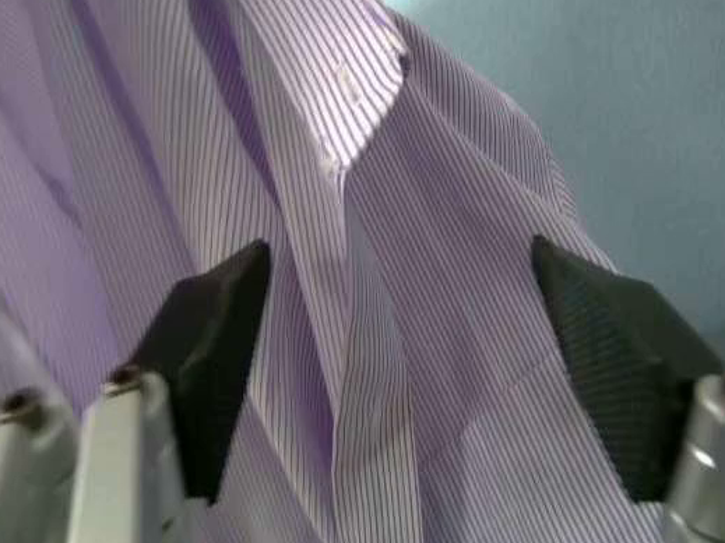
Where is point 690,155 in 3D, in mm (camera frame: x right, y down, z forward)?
(287, -76, 395)

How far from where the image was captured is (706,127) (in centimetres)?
38.3

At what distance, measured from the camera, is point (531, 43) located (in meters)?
0.431

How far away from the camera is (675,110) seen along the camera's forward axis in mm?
390

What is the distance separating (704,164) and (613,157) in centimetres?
7.0

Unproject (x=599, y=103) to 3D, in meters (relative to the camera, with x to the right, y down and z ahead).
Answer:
(0.219, -0.116, 0.418)

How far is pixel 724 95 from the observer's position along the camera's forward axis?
14.52 inches

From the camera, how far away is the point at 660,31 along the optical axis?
37.8cm

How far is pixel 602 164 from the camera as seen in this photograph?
43.4 cm

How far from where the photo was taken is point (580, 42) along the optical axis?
412 millimetres

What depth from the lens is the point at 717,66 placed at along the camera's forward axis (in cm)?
36.5

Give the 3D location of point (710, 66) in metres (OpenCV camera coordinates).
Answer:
(0.283, -0.125, 0.367)

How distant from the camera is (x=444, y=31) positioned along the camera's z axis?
46.6 centimetres
